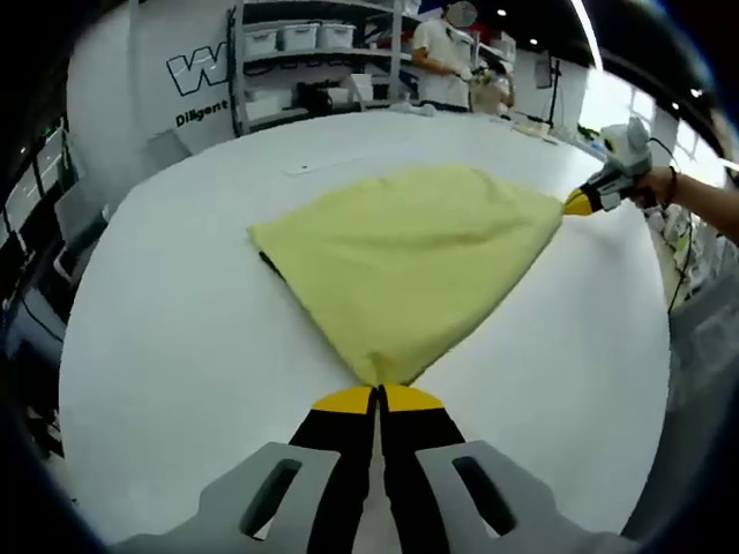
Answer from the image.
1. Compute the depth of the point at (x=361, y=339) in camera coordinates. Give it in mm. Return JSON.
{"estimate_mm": 142}
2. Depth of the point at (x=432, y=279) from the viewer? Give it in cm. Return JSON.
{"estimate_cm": 18.2}
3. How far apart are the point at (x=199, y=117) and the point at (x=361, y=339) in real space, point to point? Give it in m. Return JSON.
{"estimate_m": 2.607}
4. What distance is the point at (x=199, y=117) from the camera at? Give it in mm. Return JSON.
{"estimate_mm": 1470}
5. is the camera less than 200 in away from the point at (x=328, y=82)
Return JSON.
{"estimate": true}
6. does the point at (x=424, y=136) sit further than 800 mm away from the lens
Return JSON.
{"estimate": false}
